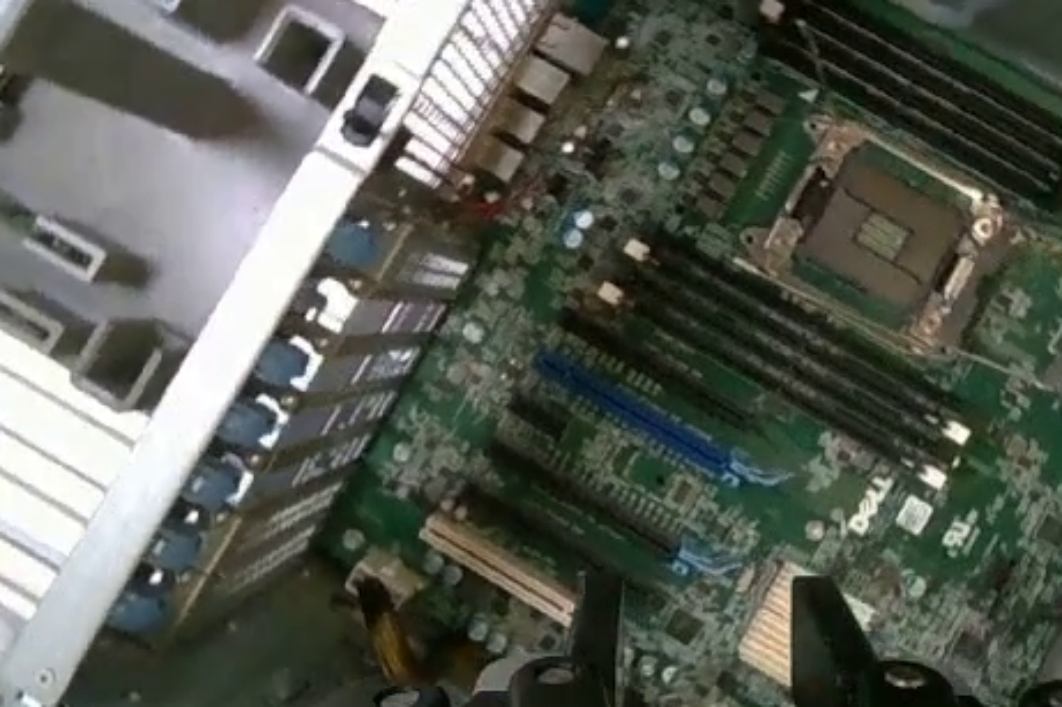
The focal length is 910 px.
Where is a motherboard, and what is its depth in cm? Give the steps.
Location: (832, 300)
Edges: (645, 698), (950, 38)
Span in the image = sqrt((950 - 645)^2 + (698 - 38)^2) = 727 px
Physical span ≈ 30.6 cm
Depth = focal length * physical span / span in the image = 910 * 30.6 / 727 = 38.3 cm
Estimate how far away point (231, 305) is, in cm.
23.5
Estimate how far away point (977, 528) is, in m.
0.369
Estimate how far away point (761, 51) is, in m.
0.390
